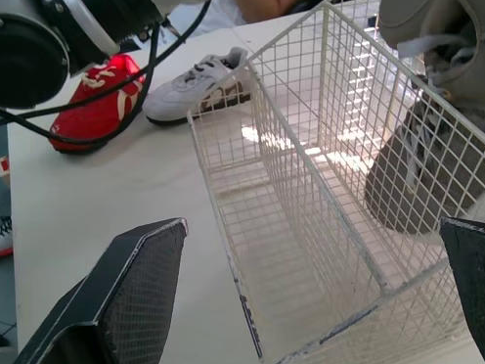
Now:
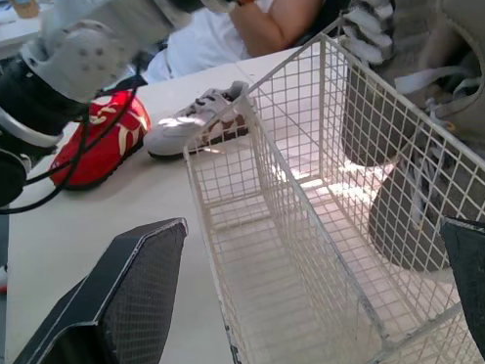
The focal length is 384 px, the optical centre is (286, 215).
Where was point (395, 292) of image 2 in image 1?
[388, 254]
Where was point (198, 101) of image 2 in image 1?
[196, 67]
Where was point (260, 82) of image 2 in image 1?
[263, 49]
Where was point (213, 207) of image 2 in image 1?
[214, 173]
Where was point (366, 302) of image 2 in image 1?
[366, 255]
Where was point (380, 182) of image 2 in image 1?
[379, 149]
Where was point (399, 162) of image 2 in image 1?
[397, 130]
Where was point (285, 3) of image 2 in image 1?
out of view
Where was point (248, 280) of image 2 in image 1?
[249, 241]
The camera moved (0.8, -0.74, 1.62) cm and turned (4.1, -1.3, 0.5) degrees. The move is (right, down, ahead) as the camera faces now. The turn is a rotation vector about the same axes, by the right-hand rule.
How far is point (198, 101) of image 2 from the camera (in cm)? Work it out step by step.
Match in image 1: (196, 67)
Lens distortion: small
Without the rotation = (196, 67) rotated by (-4.1, 1.3, -0.5) degrees = (206, 99)
Disparity in x = 206 - 198 = 8 px, too small to triangulate
Estimated depth ≈ 49.5 cm
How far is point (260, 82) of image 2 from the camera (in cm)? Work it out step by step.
Match in image 1: (263, 49)
Lens distortion: small
Without the rotation = (263, 49) rotated by (-4.1, 1.3, -0.5) degrees = (271, 81)
Disparity in x = 271 - 260 = 11 px
Pixels from centre = 271 - 286 = -15 px
Depth = (focal length × move right - pixels from centre × move ahead) / disparity = (384 × 0.8 - (-15) × 1.62) / 11 = (307.2 - (-24.3)) / 11 = 331.5 / 11 = 30.1 cm
